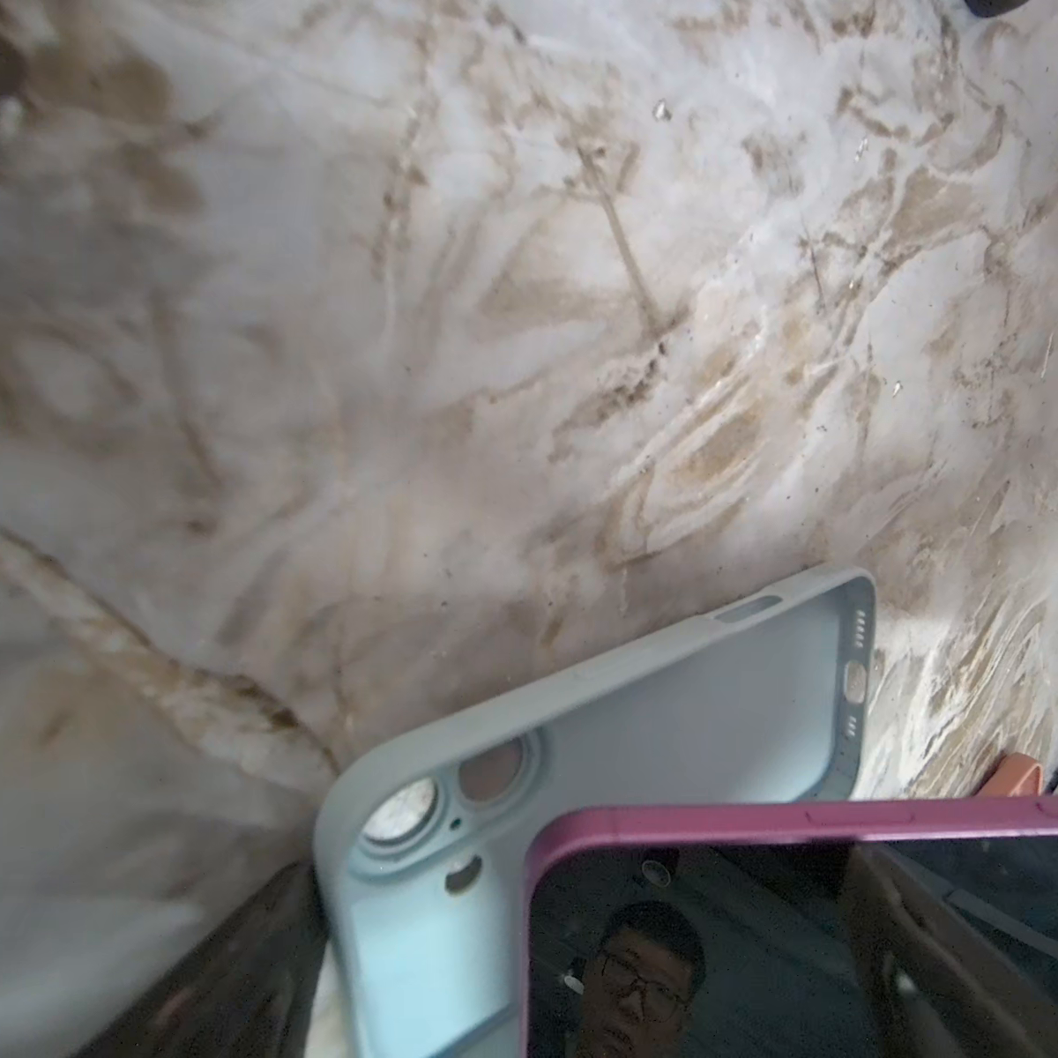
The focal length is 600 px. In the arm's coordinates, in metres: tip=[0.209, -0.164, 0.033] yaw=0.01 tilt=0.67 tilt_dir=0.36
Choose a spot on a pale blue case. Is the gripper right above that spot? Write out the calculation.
Pale blue case: pixel (663, 725)
Going straight down, the gripper lands at: (578, 902)
Offset right in the picture ≈ 0.043 m
Offset up in the picture ≈ 0.004 m
Picture right, in the arm's axes = (cos(yaw), sin(yaw)) = (cos(0.01), sin(0.01)) = (1.000, 0.010)
Picture up, in the arm's axes = (-sin(yaw), cos(yaw)) = (-0.010, 1.000)
Move = offset right × picture right + offset up × picture up = 0.043 × (1.000, 0.010) + 0.004 × (-0.010, 1.000) = (0.043, 0.004) m
Target = tip + move = (0.209, -0.164) + (0.043, 0.004) = (0.252, -0.160) m
Distance to move = √(0.043² + 0.004²) = 0.043 m
Lined up (within 0.02 m)? 0.043 ≥ 0.02, so no
